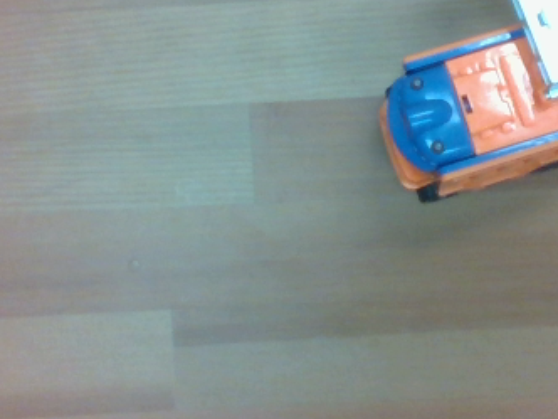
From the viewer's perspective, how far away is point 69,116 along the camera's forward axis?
1.435 feet

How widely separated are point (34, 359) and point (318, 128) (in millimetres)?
154

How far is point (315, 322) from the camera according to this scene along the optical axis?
42.9cm

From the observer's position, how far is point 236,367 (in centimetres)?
43.1

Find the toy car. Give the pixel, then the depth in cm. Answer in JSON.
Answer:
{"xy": [503, 113], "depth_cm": 35.7}

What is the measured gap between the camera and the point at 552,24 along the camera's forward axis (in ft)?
1.128

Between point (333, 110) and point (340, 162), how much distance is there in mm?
22

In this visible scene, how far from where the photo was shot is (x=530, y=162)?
14.71 inches

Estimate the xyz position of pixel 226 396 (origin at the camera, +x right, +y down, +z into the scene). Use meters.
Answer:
(-0.022, 0.078, 0.432)

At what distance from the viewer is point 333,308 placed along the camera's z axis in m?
0.429

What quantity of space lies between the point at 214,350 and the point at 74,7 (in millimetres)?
158

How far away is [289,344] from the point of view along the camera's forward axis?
43.0 cm

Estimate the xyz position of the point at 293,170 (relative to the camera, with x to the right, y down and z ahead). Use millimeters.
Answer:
(6, -16, 431)

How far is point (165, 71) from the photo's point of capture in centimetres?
43.5

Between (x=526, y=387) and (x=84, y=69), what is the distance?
9.00 inches
